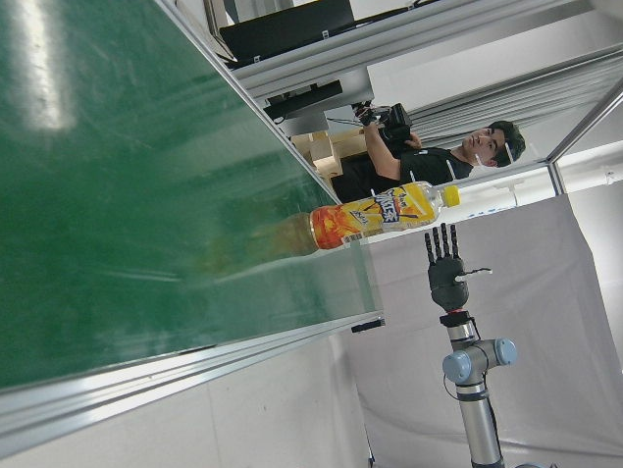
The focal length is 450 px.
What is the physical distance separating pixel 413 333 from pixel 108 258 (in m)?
1.617

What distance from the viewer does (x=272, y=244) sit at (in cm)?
44.8

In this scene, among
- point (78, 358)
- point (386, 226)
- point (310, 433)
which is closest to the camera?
point (78, 358)

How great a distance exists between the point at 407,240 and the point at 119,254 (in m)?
1.631

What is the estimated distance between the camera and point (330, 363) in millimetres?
1415

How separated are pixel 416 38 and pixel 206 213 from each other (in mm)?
505

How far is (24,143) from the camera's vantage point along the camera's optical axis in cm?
16.4

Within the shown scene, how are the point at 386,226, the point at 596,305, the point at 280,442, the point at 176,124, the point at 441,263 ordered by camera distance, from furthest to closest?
the point at 596,305
the point at 441,263
the point at 280,442
the point at 386,226
the point at 176,124

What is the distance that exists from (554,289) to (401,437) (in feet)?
2.508

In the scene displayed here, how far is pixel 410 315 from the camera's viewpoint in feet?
5.617

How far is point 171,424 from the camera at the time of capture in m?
0.560

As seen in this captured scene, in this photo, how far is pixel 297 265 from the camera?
53.1 centimetres

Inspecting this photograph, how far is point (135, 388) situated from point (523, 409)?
5.532 feet

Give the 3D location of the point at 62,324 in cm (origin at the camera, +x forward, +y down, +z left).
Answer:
(16.3, 3.2, 9.0)

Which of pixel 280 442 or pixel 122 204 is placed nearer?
pixel 122 204

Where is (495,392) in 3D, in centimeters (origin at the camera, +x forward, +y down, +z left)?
(159.8, 56.3, -65.3)

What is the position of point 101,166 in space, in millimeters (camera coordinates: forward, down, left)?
(205, -31, 95)

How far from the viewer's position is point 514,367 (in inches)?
62.75

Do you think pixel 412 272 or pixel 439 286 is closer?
pixel 439 286

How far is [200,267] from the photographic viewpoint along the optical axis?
280 millimetres

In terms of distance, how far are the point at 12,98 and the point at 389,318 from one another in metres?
1.657

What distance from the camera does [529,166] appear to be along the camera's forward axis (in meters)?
1.704

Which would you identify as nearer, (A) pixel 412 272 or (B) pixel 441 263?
(B) pixel 441 263
